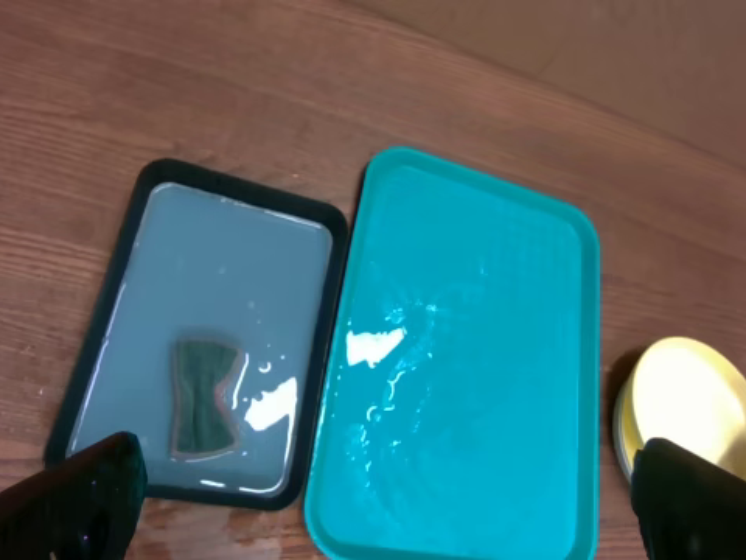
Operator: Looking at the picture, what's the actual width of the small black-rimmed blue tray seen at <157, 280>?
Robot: About 196 millimeters across.
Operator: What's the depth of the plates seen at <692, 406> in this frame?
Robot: It's about 600 millimeters away.
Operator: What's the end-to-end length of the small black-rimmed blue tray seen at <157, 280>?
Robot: 276 millimeters, roughly.
